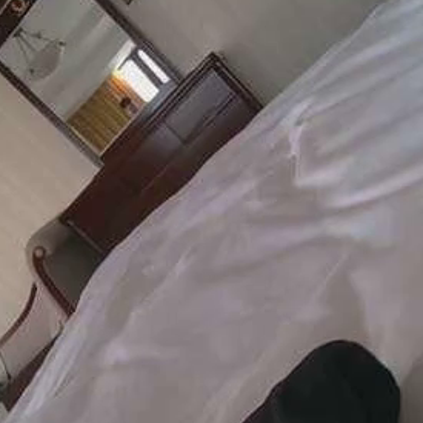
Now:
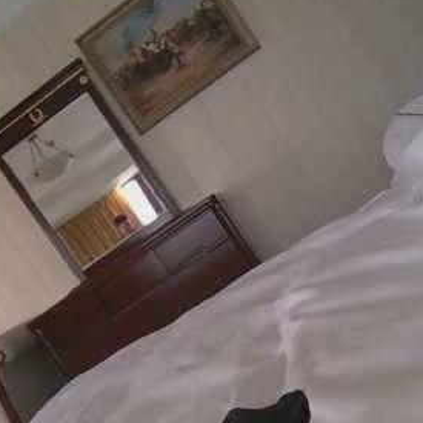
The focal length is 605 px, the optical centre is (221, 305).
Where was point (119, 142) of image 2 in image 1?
[107, 16]
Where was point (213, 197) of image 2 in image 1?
[212, 56]
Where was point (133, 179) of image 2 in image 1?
[128, 58]
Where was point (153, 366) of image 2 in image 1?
[184, 207]
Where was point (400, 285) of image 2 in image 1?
[385, 67]
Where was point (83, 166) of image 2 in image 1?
[77, 53]
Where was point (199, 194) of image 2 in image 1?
[198, 56]
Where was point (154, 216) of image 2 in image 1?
[156, 90]
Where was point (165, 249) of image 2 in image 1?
[174, 119]
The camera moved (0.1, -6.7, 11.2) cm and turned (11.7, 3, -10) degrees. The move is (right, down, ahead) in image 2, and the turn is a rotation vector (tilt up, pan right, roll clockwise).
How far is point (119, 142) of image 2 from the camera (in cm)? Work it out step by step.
In image 1: (107, 16)
Lens distortion: small
Corrected for the turn = (107, 16) rotated by (-11.7, -3, 10) degrees = (122, 137)
Parallax in y = 137 − 142 = -5 px, too small to triangulate
Estimated depth ≈ 331.2 cm
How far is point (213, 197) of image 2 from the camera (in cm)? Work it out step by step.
In image 1: (212, 56)
Lens distortion: small
Corrected for the turn = (212, 56) rotated by (-11.7, -3, 10) degrees = (212, 190)
Parallax in y = 190 − 197 = -7 px, too small to triangulate
Estimated depth ≈ 291.2 cm
